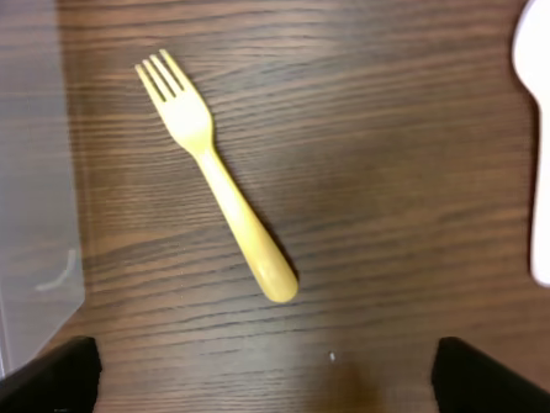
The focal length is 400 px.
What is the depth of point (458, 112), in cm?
21.7
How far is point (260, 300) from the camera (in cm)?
25.5
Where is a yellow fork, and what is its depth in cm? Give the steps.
Location: (178, 100)
Edge pixels: (150, 56), (293, 297)
Apparent span = sqrt((293 - 150)^2 + (297 - 56)^2) = 280 px
Actual span: about 16.3 cm
Distance from the camera = focal length * actual span / apparent span = 400 * 16.3 / 280 = 23.3 cm
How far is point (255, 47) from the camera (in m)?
0.22
